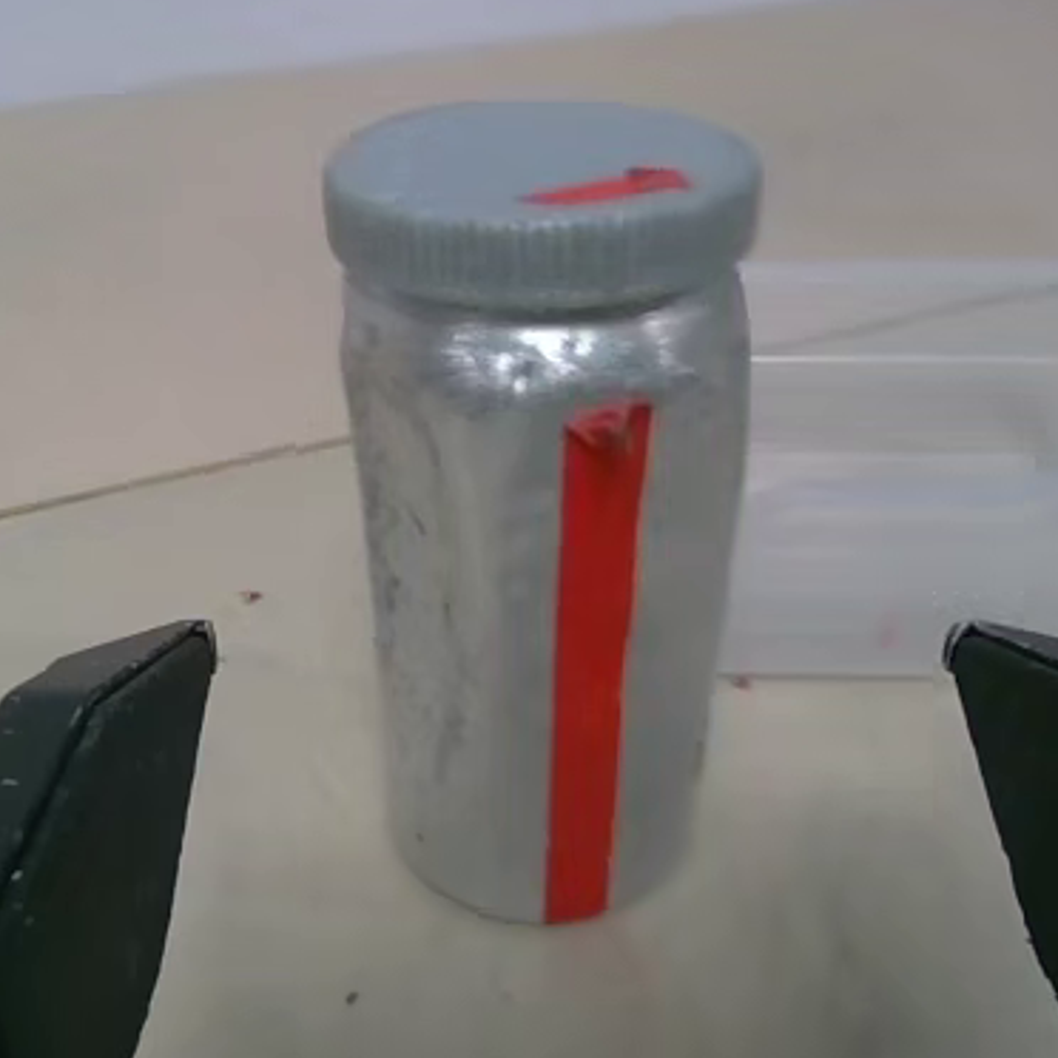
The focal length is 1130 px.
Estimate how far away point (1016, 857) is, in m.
0.091
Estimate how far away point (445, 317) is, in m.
0.119
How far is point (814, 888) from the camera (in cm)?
17.4
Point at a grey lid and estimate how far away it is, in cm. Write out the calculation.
Pixel: (467, 206)
Edges: (325, 206), (757, 206)
Size in the image = 757 − 325 = 432 px
True size ≈ 4.7 cm
Depth = focal length × true size ÷ size in the image = 1130 × 4.7 ÷ 432 = 12.3 cm
